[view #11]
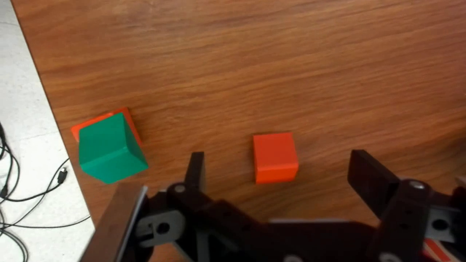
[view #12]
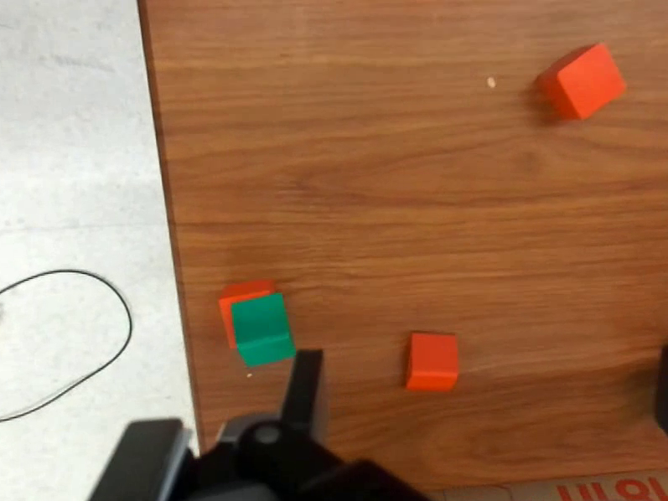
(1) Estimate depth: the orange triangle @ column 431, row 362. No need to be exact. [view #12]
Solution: 15 inches
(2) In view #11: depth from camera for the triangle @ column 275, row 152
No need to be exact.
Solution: 8 inches
